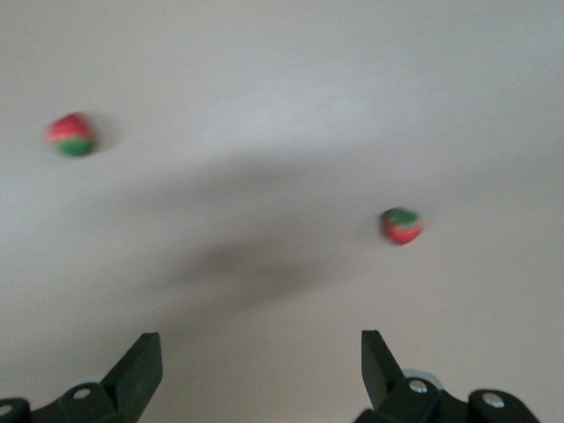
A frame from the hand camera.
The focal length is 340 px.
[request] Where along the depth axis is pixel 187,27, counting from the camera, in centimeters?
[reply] Close to 28.4 centimeters.
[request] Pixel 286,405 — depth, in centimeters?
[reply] Roughly 35.5 centimeters.
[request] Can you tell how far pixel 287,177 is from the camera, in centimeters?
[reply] Looks like 31.2 centimeters.
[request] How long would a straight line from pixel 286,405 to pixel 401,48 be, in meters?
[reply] Straight line: 0.364 meters.
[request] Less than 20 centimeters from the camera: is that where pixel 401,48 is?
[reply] No.
